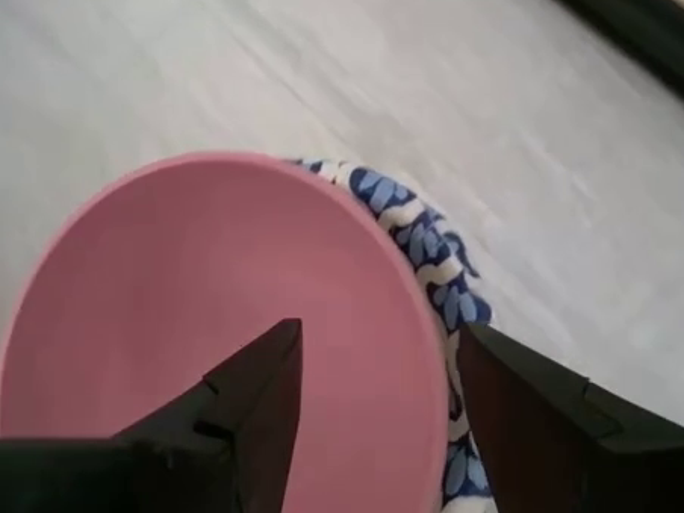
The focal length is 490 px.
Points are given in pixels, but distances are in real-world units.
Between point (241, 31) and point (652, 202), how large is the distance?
0.243 meters

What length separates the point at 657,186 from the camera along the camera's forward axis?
23.3cm

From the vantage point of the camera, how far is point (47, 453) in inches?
1.34

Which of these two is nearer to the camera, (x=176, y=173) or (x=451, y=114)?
(x=176, y=173)

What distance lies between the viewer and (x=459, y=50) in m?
0.264

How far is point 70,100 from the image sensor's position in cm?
30.1

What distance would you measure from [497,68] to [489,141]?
0.136 feet

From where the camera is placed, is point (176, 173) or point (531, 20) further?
point (531, 20)

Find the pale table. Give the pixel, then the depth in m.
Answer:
(70, 88), 0.303 m

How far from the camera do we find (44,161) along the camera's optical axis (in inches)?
11.62

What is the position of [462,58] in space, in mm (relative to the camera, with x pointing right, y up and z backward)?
(65, 107, -263)

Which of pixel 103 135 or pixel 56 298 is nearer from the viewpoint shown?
pixel 56 298

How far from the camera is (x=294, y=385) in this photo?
9.1cm

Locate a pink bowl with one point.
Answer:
(206,332)

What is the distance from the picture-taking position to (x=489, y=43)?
262 millimetres

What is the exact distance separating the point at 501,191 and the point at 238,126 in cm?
15.0

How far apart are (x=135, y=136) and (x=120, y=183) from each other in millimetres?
141

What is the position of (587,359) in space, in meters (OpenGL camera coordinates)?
(0.112, -0.047, -0.223)

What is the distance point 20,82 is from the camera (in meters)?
0.311
